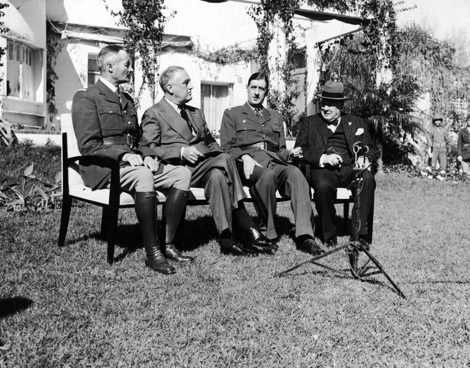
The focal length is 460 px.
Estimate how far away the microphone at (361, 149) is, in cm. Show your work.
Edges: (352, 149), (368, 149)
Real size parallel to the image plane ≈ 11.1 cm
Size in the image = 368 - 352 = 16 px
Distance from the camera = focal length * real size / size in the image = 460 * 11.1 / 16 = 319.1 cm
